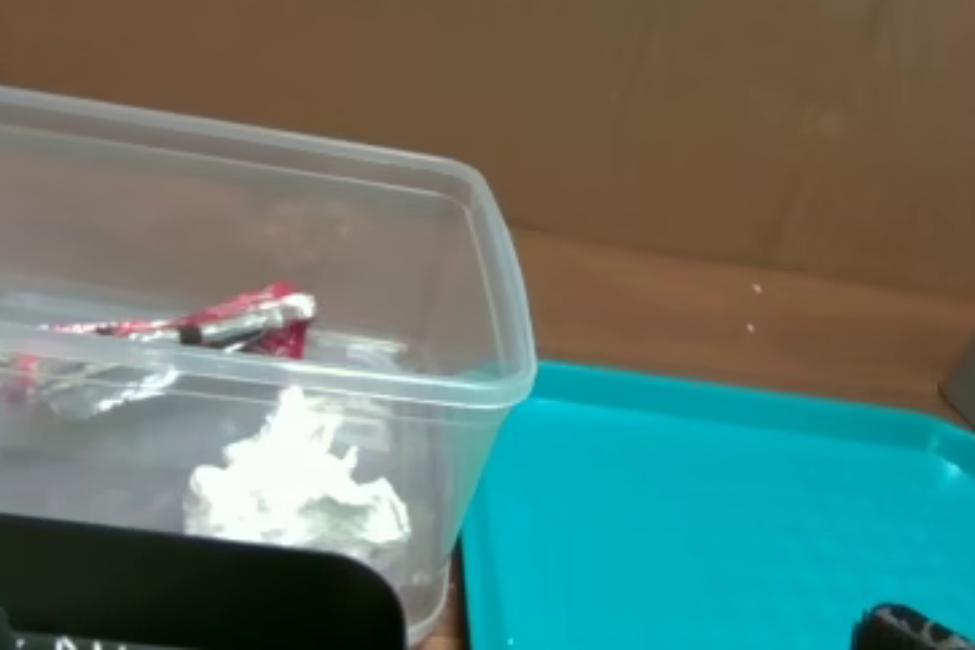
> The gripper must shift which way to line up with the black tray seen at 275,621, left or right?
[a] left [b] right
a
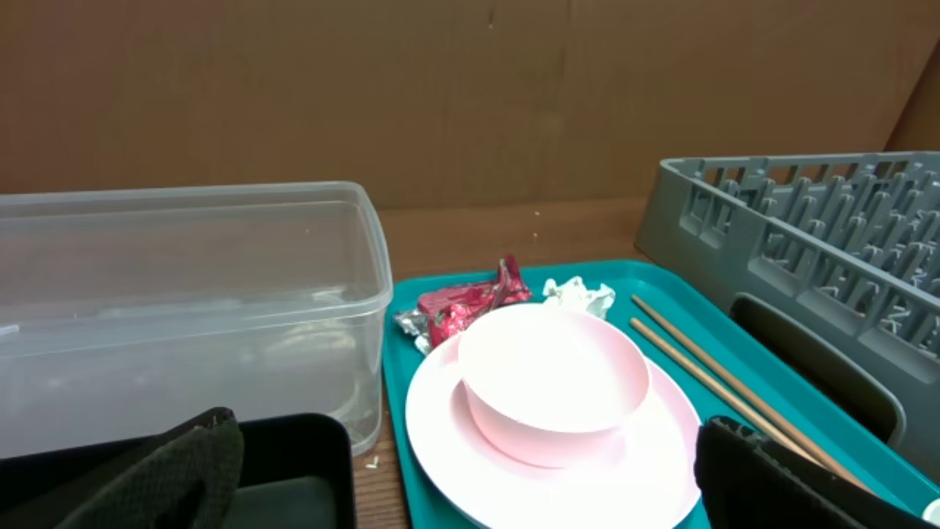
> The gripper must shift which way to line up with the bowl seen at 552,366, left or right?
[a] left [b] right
b
